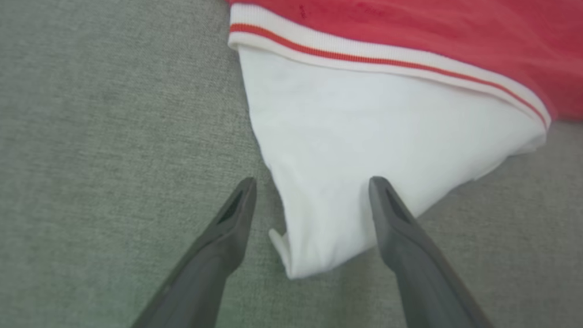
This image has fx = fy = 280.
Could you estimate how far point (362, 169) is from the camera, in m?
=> Approximately 0.12 m
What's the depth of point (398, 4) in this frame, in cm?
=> Approximately 17 cm
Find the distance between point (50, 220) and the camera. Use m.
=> Approximately 0.10 m
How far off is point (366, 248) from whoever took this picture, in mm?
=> Approximately 107 mm
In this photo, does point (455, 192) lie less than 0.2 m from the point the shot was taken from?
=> Yes
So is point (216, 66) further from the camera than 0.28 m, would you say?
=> No
